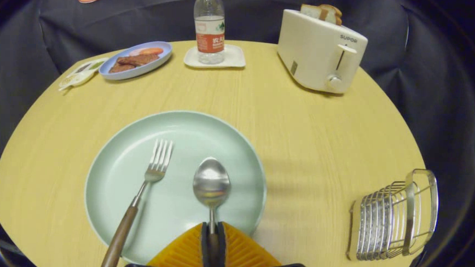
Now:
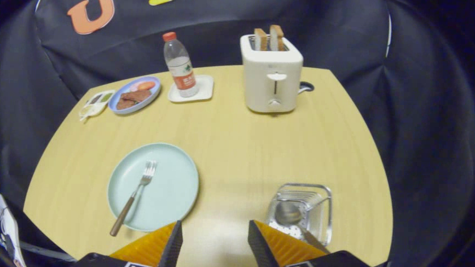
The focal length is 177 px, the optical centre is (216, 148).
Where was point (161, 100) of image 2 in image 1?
[173, 66]
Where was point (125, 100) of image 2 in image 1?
[122, 65]
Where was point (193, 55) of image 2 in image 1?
hidden
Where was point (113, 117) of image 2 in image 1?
[102, 85]
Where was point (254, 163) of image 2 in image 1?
[324, 151]
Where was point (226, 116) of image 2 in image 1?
[270, 88]
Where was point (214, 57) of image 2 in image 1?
[234, 32]
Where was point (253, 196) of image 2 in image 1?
[332, 196]
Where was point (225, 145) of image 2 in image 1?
[281, 124]
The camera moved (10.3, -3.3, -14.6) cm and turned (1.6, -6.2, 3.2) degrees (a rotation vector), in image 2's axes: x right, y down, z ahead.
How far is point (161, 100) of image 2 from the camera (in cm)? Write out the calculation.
Same point in image 1: (173, 66)
Lens distortion: too large to triangulate
Estimated depth ≈ 53.3 cm
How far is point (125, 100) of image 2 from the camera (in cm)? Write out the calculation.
Same point in image 1: (122, 65)
Lens distortion: too large to triangulate
Estimated depth ≈ 53.7 cm
